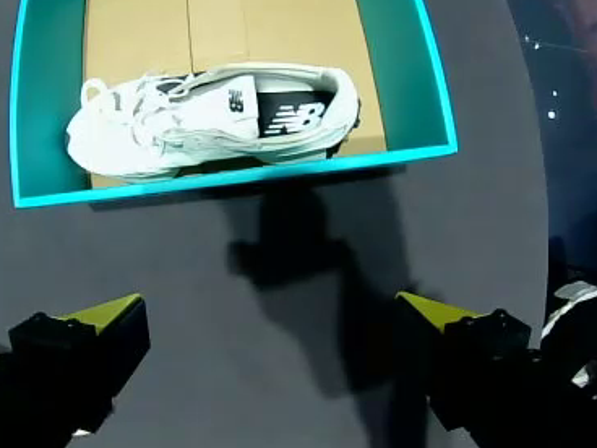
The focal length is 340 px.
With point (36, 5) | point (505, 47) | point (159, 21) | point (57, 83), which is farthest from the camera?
point (505, 47)

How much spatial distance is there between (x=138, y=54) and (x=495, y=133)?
0.475m

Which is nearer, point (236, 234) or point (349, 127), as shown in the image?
point (349, 127)

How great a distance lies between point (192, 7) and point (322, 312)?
1.306ft

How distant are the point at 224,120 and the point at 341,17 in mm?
228

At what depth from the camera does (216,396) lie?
0.394m

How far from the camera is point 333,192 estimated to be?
0.387 metres

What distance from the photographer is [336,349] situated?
0.406 metres

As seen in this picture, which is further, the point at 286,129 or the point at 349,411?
the point at 349,411

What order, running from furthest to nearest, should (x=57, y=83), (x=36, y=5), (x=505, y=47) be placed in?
1. (x=505, y=47)
2. (x=57, y=83)
3. (x=36, y=5)

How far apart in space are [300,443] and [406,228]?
1.080 feet

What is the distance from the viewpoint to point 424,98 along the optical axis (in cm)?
27.4

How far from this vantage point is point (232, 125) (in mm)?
260

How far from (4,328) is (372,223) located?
537mm

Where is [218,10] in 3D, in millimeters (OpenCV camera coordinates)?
(-93, -251, 343)

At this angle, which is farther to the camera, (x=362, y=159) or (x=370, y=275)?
(x=370, y=275)

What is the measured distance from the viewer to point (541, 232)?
1.428ft

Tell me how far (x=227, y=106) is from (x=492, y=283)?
0.415 m

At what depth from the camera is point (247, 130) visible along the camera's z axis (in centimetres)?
26.1

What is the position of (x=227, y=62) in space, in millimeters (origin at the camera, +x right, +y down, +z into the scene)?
(-79, -182, 353)

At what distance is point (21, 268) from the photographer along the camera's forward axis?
347mm

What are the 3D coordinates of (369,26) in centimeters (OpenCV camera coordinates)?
(8.7, -22.7, 34.9)

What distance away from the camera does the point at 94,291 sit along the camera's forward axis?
363 mm
